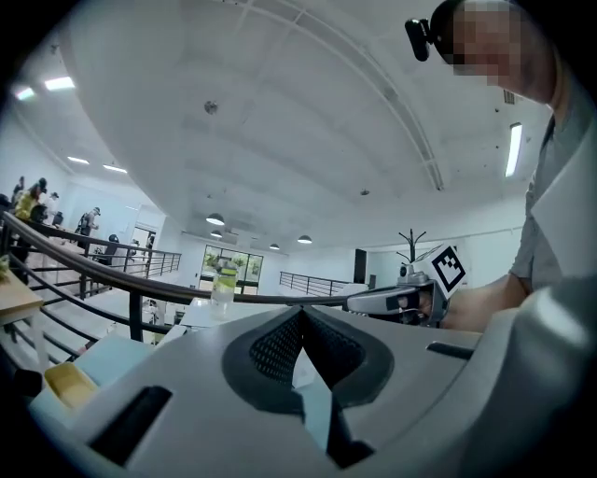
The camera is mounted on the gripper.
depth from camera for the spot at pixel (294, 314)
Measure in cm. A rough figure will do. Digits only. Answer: 9
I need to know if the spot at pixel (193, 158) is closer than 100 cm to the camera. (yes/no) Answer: No.
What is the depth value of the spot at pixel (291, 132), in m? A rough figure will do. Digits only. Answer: 2.30
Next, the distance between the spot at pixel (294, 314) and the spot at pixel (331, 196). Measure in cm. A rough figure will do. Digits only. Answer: 422
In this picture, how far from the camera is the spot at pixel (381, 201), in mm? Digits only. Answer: 3855
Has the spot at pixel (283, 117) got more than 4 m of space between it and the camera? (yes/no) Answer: No.
